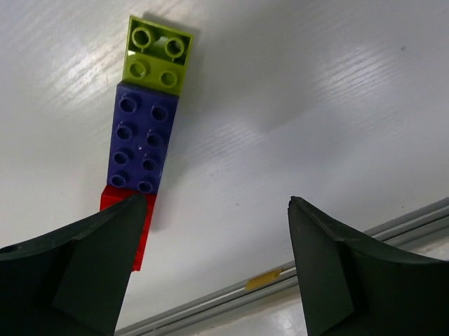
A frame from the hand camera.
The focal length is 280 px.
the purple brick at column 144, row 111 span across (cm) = 3.1
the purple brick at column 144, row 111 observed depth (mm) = 148
